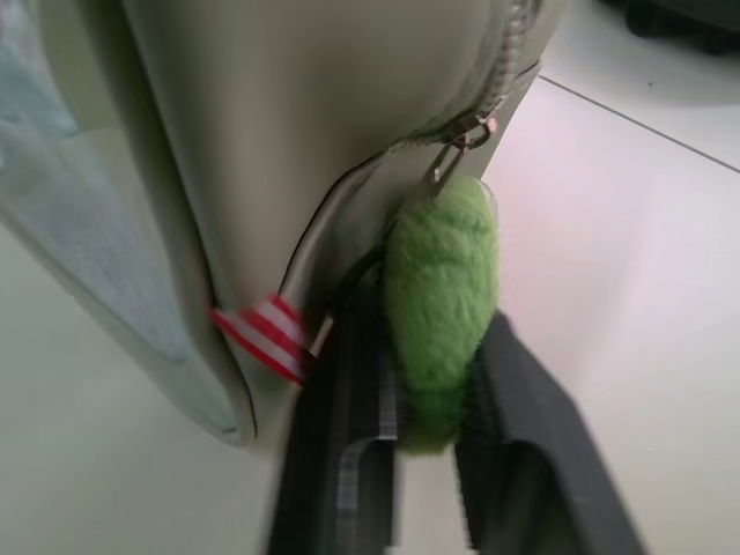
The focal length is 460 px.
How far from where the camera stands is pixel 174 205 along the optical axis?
2.16 inches

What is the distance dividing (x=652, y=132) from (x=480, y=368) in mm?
204

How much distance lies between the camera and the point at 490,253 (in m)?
0.073

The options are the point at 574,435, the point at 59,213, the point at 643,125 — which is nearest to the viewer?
the point at 574,435

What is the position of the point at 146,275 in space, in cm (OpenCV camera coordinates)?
(-3.3, 0.0, 6.8)

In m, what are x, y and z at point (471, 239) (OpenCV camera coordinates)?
(0.017, -0.006, 0.072)

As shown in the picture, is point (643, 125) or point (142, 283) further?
point (643, 125)

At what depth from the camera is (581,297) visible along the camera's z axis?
5.84 inches

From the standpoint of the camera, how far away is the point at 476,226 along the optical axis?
0.242 ft

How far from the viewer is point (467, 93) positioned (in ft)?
0.232

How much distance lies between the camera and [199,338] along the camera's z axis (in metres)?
0.069

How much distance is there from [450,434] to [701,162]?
20.2 cm

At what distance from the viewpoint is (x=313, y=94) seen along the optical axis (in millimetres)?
57

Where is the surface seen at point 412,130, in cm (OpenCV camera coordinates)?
(0.7, -2.3, 7.0)

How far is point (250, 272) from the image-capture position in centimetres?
6.2

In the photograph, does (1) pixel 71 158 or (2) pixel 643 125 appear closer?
(1) pixel 71 158

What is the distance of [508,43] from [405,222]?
0.031 m

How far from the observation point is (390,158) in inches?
2.84

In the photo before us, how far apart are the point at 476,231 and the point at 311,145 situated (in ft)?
0.098

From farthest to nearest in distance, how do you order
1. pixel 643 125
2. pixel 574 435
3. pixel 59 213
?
pixel 643 125 > pixel 59 213 > pixel 574 435

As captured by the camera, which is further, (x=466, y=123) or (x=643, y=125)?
(x=643, y=125)

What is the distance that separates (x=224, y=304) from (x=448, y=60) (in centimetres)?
4.7
